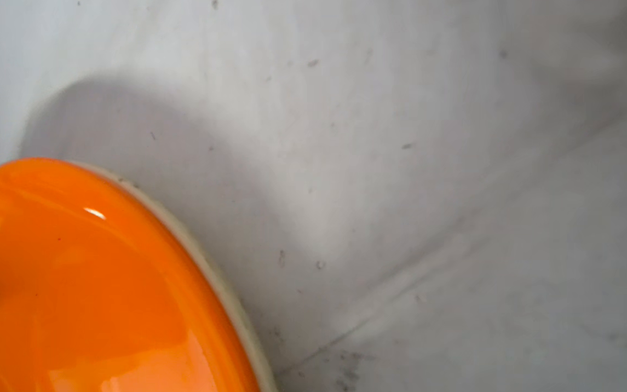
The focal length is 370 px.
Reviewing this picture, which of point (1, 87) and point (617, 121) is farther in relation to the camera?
point (1, 87)

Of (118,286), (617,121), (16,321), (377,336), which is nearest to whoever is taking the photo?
(617,121)

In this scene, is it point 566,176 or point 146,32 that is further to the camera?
point 146,32

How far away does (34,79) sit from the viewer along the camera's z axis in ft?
0.45

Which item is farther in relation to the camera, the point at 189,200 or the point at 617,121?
the point at 189,200

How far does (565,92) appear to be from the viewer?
0.228 ft

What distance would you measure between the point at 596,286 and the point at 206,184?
91 millimetres

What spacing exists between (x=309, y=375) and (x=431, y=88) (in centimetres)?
7.2

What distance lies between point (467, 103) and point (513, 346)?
0.05 m

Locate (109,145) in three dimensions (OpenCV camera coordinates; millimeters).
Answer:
(-70, -16, 123)

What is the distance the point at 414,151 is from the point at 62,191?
95mm

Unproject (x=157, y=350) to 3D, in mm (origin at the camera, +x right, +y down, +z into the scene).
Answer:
(-48, 44, 106)

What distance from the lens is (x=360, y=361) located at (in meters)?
0.09

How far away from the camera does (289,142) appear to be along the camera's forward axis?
0.09 metres

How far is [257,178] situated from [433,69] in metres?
0.05

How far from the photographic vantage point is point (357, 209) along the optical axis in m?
0.09

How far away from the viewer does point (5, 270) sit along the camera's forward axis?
12.7 centimetres

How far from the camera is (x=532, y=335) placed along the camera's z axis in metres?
0.07

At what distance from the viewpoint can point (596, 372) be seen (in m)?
0.07

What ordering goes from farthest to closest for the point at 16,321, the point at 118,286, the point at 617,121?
1. the point at 16,321
2. the point at 118,286
3. the point at 617,121

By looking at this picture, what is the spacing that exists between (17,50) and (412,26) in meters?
0.15

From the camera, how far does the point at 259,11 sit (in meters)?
0.09

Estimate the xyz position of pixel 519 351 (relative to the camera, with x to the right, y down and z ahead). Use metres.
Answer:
(0.041, 0.029, 0.075)
